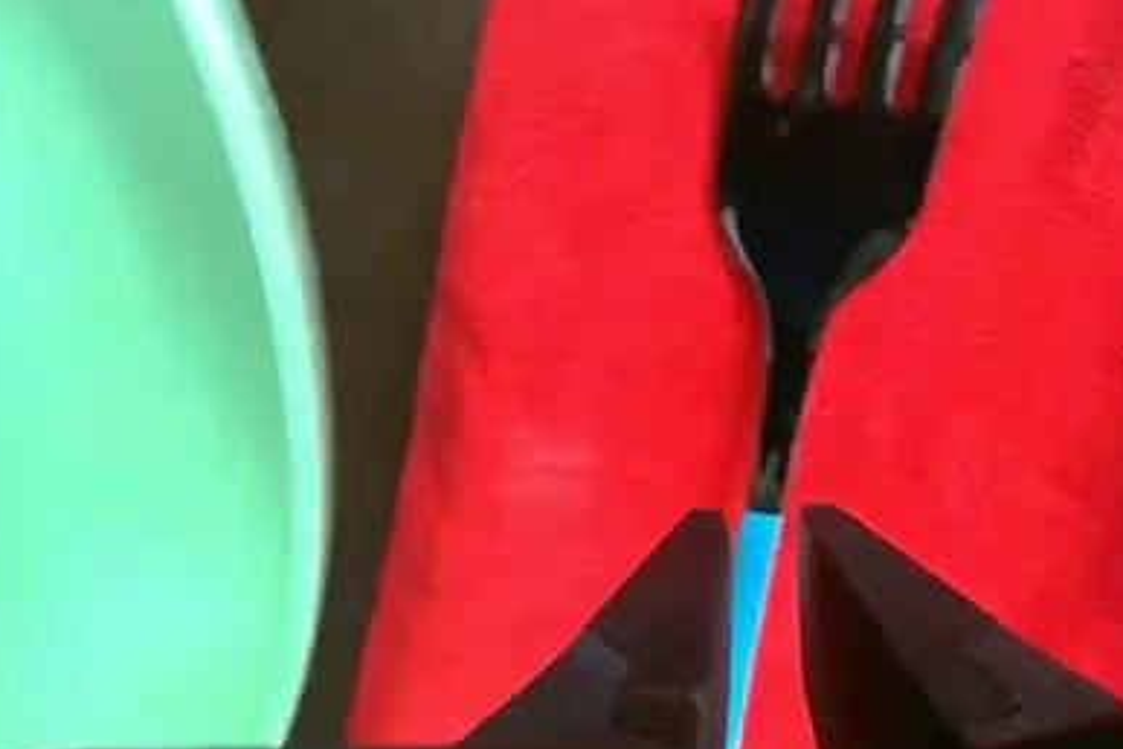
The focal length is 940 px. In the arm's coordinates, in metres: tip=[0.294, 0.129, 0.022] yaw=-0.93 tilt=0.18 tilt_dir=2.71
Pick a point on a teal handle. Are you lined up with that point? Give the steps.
Teal handle: at (755, 553)
Where the gripper would land: (769, 462)
Offset right in the picture ≈ 0.000 m
Offset up in the picture ≈ -0.012 m
Picture right, in the arm's axes = (cos(yaw), sin(yaw)) = (cos(-0.93), sin(-0.93)) = (0.598, -0.802)
Picture up, in the arm's axes = (-sin(yaw), cos(yaw)) = (0.802, 0.598)
Move = offset right × picture right + offset up × picture up = 0.000 × (0.598, -0.802) + (-0.012) × (0.802, 0.598) = (-0.010, -0.007) m
Target = tip + move = (0.294, 0.129) + (-0.010, -0.007) = (0.284, 0.122) m
Distance to move = √((-0.010)² + (-0.007)²) = 0.012 m
Lined up (within 0.02 m)? 0.012 < 0.02, so yes
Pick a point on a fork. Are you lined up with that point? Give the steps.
Fork: at (828, 146)
Where the gripper would land: (769, 462)
Offset right in the picture ≈ 0.005 m
Offset up in the picture ≈ 0.041 m
Picture right, in the arm's axes = (cos(yaw), sin(yaw)) = (cos(-0.93), sin(-0.93)) = (0.598, -0.802)
Picture up, in the arm's axes = (-sin(yaw), cos(yaw)) = (0.802, 0.598)
Move = offset right × picture right + offset up × picture up = 0.005 × (0.598, -0.802) + 0.041 × (0.802, 0.598) = (0.036, 0.021) m
Target = tip + move = (0.294, 0.129) + (0.036, 0.021) = (0.330, 0.150) m
Distance to move = √(0.036² + 0.021²) = 0.042 m
Lined up (within 0.02 m)? 0.042 ≥ 0.02, so no
